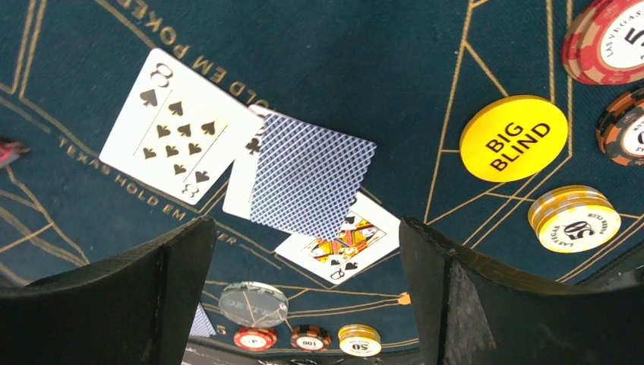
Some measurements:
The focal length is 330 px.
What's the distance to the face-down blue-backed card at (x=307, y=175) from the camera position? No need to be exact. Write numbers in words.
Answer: twenty centimetres
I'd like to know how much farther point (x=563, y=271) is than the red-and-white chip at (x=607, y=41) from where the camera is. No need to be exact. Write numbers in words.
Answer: eleven centimetres
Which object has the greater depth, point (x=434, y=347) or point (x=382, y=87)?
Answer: point (x=382, y=87)
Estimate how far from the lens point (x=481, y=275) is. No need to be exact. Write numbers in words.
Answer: eight centimetres
